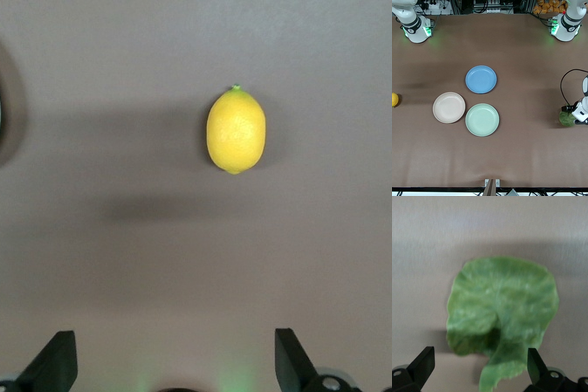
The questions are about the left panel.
How much reach is still needed along the approach axis to get level with the yellow lemon at (236, 131), in inches?

~7.4 inches

What's the sideways correction so the jaws line up with the yellow lemon at (236, 131), in inches?

Right: 2.0 inches

quick one: wrist camera frame, up or down for the fingers to point at the yellow lemon at (236, 131)

Up

